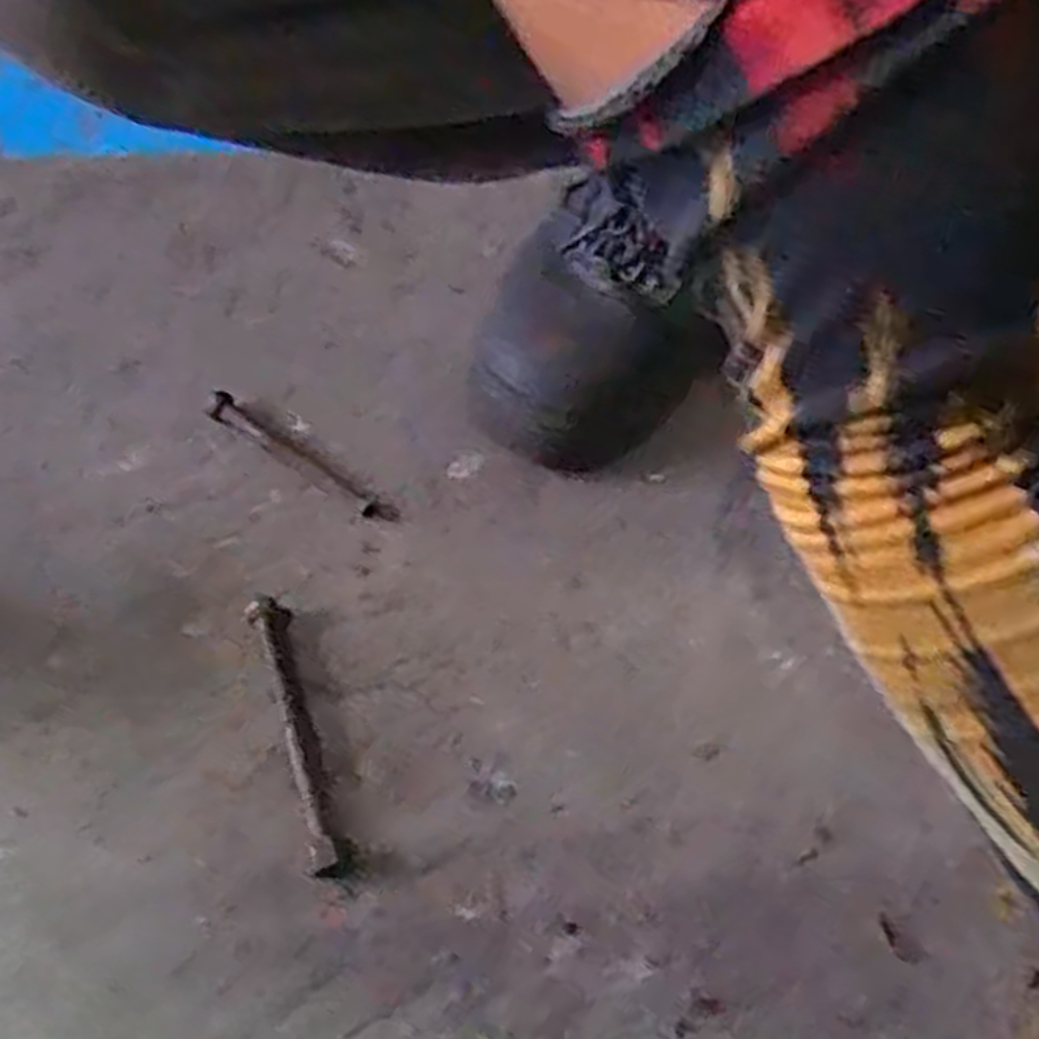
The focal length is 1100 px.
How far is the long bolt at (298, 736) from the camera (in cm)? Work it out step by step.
Opposite edges: (263, 595), (336, 878)
Actual span ≈ 12.0 cm
Span in pixels = √((336 - 263)² + (878 - 595)²) = 292 px
Distance from the camera = focal length × actual span / span in pixels = 1100 × 12.0 / 292 = 45.2 cm
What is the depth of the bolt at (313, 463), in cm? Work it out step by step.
Opposite edges: (209, 399), (396, 519)
Actual span ≈ 10.5 cm
Span in pixels = √((396 - 209)² + (519 - 399)²) = 222 px
Distance from the camera = focal length × actual span / span in pixels = 1100 × 10.5 / 222 = 52.0 cm
